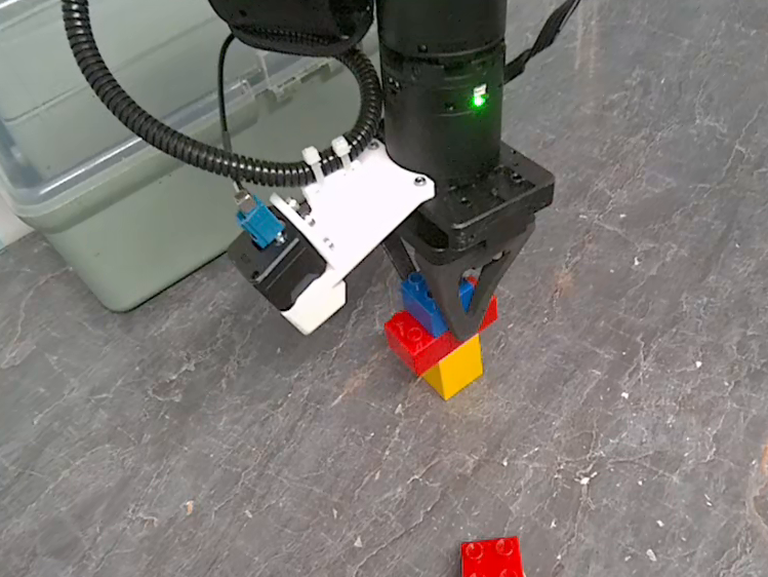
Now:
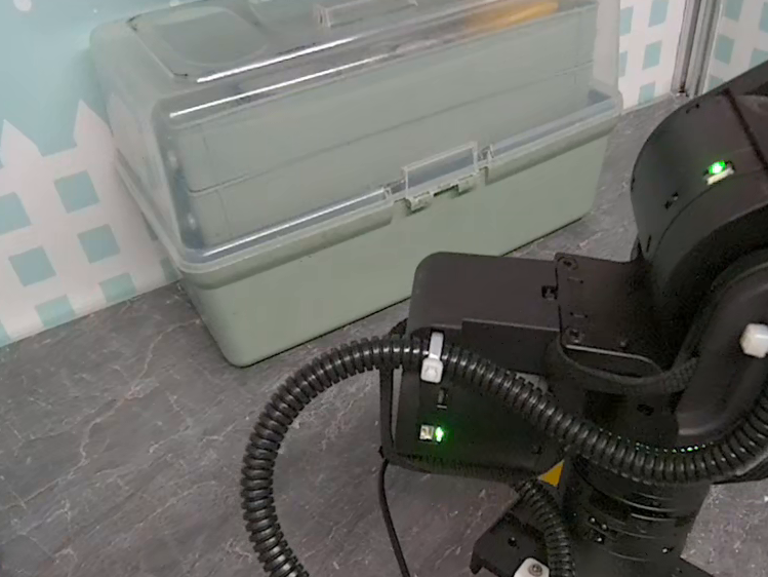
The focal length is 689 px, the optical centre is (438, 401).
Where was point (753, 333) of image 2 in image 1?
moved
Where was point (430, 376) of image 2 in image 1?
moved
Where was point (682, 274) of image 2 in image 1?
moved
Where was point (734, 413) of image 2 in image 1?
moved
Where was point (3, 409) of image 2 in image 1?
out of view
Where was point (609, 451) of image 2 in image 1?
moved
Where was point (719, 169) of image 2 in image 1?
moved
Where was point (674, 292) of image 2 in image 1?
moved
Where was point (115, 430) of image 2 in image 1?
out of view
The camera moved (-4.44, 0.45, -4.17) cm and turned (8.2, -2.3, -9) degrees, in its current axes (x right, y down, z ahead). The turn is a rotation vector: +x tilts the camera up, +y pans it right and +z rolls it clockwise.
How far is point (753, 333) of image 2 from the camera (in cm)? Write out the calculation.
In image 1: it moved, so can't triangulate
Depth ≈ 19.4 cm
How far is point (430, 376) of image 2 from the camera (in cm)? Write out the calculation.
In image 1: it moved, so can't triangulate
Depth ≈ 22.3 cm
